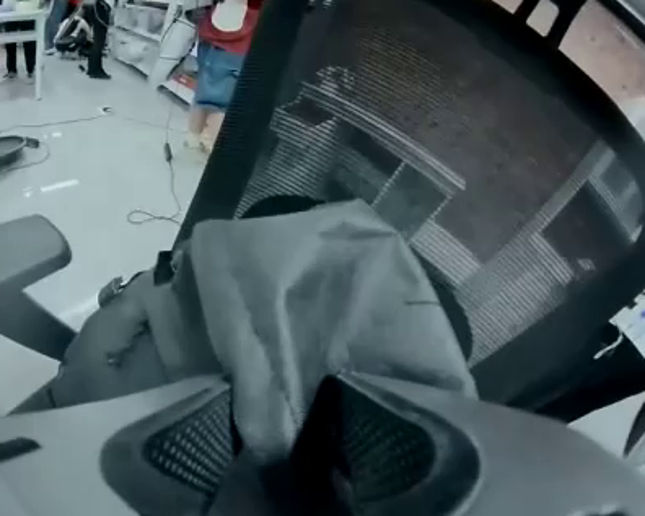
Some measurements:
Query: For this image, is the camera closer to the spot at (155, 100) or not, when compared with the spot at (163, 82)? Yes or no?
Result: No
Query: For this image, is the camera closer to the spot at (62, 305) or not, when compared with the spot at (217, 93)? Yes or no?
Result: Yes
Query: For this image, is the camera closer to the spot at (129, 132) or not, when compared with the spot at (145, 191)? Yes or no?
Result: No
Query: distance from camera to the spot at (121, 183)?
Result: 1035 mm
Query: What distance separates the spot at (155, 100) from the spot at (217, 93)?
Result: 1546 mm
